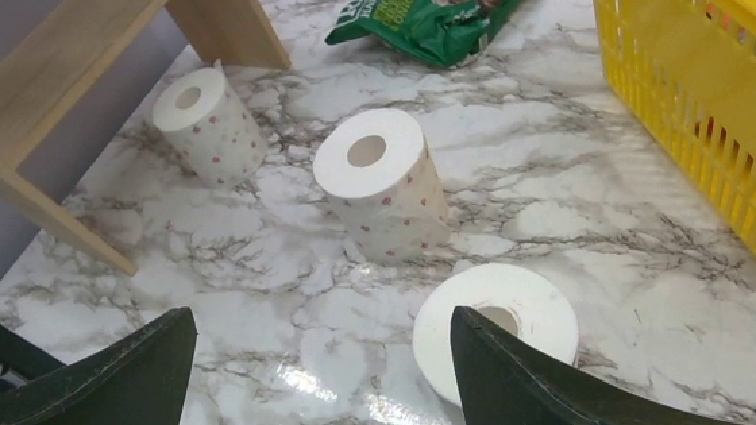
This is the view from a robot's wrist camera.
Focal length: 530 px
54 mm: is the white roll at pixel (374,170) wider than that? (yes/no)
Yes
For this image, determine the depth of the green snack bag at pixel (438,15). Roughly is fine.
675 mm
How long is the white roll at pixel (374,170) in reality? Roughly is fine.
149 mm
